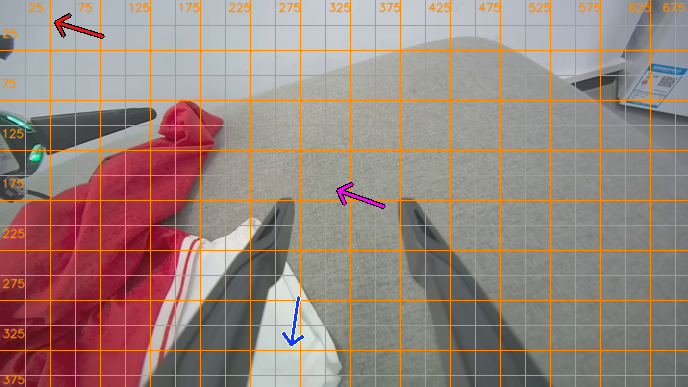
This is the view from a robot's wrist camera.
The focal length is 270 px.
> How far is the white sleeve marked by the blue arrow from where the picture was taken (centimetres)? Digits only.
15.3
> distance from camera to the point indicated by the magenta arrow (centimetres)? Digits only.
22.0
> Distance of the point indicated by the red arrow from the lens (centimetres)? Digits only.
41.9
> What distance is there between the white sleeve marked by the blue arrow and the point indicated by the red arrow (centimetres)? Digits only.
66.1
